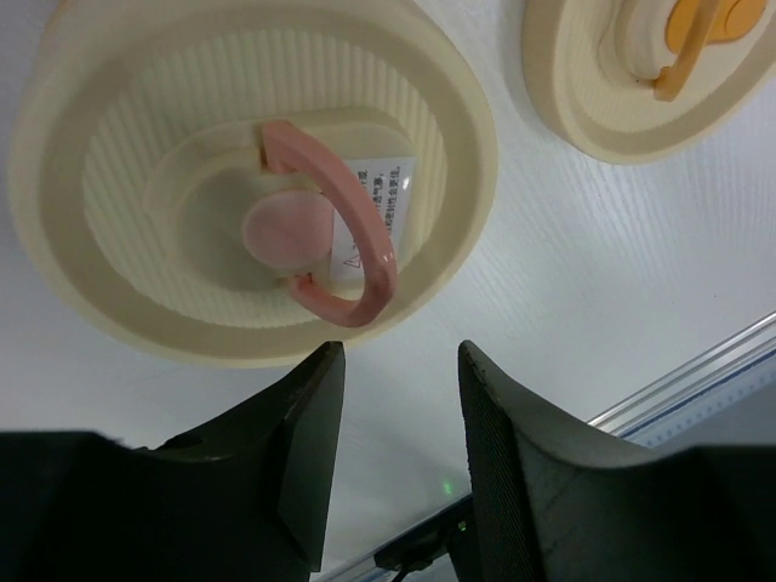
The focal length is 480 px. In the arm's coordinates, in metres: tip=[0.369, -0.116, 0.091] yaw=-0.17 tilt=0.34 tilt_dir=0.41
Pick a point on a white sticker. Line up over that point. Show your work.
White sticker: pixel (386, 176)
Spot straight below the gripper: (386, 325)
Gap right in the picture ~ -0.001 m
Gap up in the picture ~ 0.057 m
Picture right, in the arm's axes = (cos(yaw), sin(yaw)) = (cos(-0.17), sin(-0.17)) = (0.986, -0.169)
Picture up, in the arm's axes = (-sin(yaw), cos(yaw)) = (0.169, 0.986)
Move = gap right * picture right + gap up * picture up = -0.001 * (0.986, -0.169) + 0.057 * (0.169, 0.986) = (0.009, 0.056) m
Goal = tip + move = (0.369, -0.116) + (0.009, 0.056) = (0.378, -0.060) m
Distance to move = sqrt(0.009**2 + 0.056**2) = 0.057 m
Lined up before the move (within 0.02 m)? 0.057 >= 0.02, so no
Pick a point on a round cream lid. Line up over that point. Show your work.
Round cream lid: pixel (141, 181)
Spot straight below the gripper: (386, 325)
Gap right in the picture ~ -0.057 m
Gap up in the picture ~ 0.062 m
Picture right, in the arm's axes = (cos(yaw), sin(yaw)) = (cos(-0.17), sin(-0.17)) = (0.986, -0.169)
Picture up, in the arm's axes = (-sin(yaw), cos(yaw)) = (0.169, 0.986)
Move = gap right * picture right + gap up * picture up = -0.057 * (0.986, -0.169) + 0.062 * (0.169, 0.986) = (-0.046, 0.071) m
Goal = tip + move = (0.369, -0.116) + (-0.046, 0.071) = (0.323, -0.045) m
Distance to move = sqrt((-0.046)**2 + 0.071**2) = 0.085 m
Lined up before the move (within 0.02 m)? 0.085 >= 0.02, so no
